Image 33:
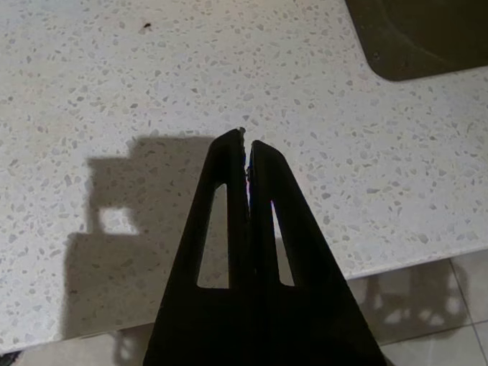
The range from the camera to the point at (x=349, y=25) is 288 mm.
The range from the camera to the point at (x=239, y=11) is 283 mm.
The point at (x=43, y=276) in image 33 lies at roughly 226 mm from the camera.
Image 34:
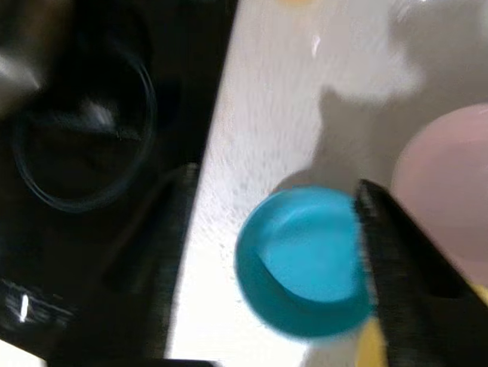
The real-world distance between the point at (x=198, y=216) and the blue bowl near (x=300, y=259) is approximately 107 mm.
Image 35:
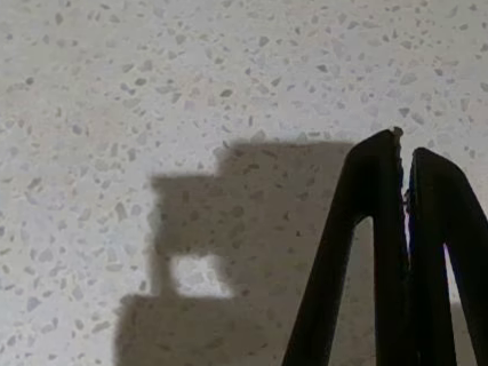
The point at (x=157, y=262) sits 248 mm from the camera.
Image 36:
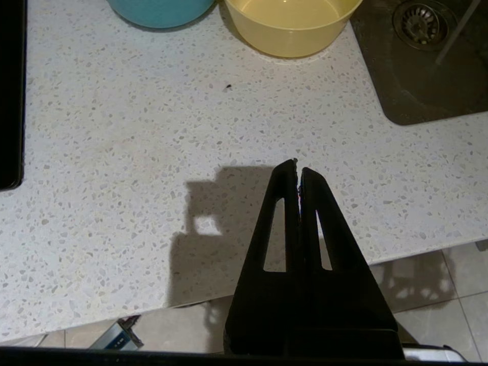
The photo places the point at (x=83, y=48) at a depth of 304 mm.
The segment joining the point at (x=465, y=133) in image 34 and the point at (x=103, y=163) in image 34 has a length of 350 mm.
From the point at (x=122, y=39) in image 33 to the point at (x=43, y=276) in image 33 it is 141 mm.
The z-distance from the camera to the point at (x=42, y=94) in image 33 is 253 mm.
